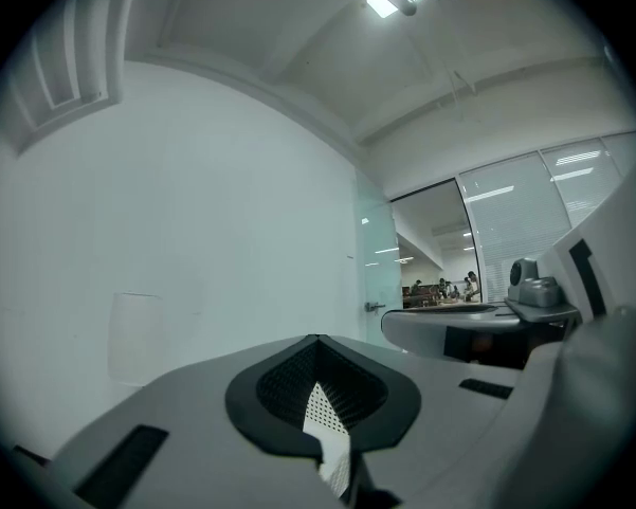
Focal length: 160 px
Question: Does the point at column 366, row 212 lie beyond 3 m of the camera?
[A] Yes
[B] No
Answer: B

Question: I need the actual distance from the point at column 287, row 188 to the point at column 383, row 247, not the on-screen one.
[A] 0.69 m
[B] 0.40 m
[C] 0.23 m
[D] 1.19 m
Answer: D

Question: is the point at column 410, row 201 closer than 1 m to the camera
[A] No
[B] Yes
Answer: A

